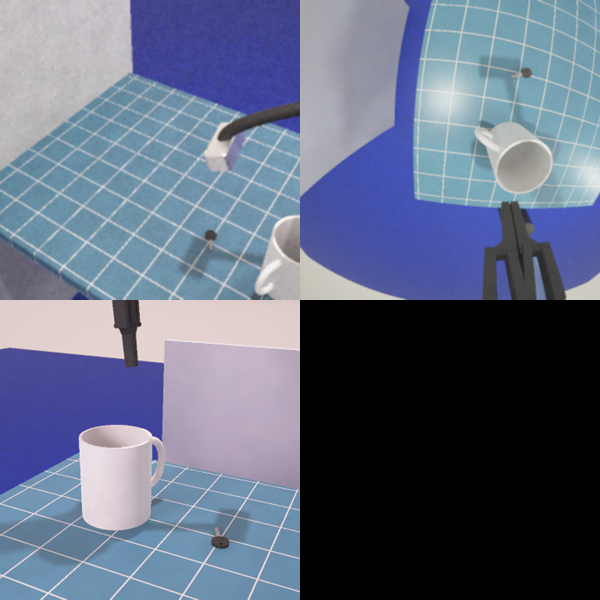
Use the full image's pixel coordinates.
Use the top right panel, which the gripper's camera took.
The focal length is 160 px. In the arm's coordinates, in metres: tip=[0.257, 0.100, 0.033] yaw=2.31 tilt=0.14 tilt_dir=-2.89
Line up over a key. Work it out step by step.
Key: pixel (523, 73)
Spot straight below the gripper: (495, 166)
Offset right in the picture ≈ 0.068 m
Offset up in the picture ≈ 0.132 m
Picture right, in the arm's axes = (cos(yaw), sin(yaw)) = (cos(2.31), sin(2.31)) = (-0.674, 0.739)
Picture up, in the arm's axes = (-sin(yaw), cos(yaw)) = (-0.739, -0.674)
Move = offset right · picture right + offset up · picture up = 0.068 · (-0.674, 0.739) + 0.132 · (-0.739, -0.674) = (-0.143, -0.039) m
Goal = tip + move = (0.257, 0.100) + (-0.143, -0.039) = (0.114, 0.061) m
Length of the move = √((-0.143)² + (-0.039)²) = 0.148 m
Lined up already (within 0.02 m)? 0.148 ≥ 0.02, so no
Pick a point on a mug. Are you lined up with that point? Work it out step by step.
Mug: pixel (519, 159)
Spot straight below the gripper: (495, 166)
Offset right in the picture ≈ 0.068 m
Offset up in the picture ≈ -0.039 m, after correcting for the viewing angle (in raw pixels, the point is above the landing spot)
Picture right, in the arm's axes = (cos(yaw), sin(yaw)) = (cos(2.31), sin(2.31)) = (-0.674, 0.739)
Picture up, in the arm's axes = (-sin(yaw), cos(yaw)) = (-0.739, -0.674)
Move = offset right · picture right + offset up · picture up = 0.068 · (-0.674, 0.739) + (-0.039) · (-0.739, -0.674) = (-0.017, 0.077) m
Goal = tip + move = (0.257, 0.100) + (-0.017, 0.077) = (0.240, 0.177) m
Length of the move = √((-0.017)² + 0.077²) = 0.079 m
Lined up (within 0.02 m)? 0.079 ≥ 0.02, so no
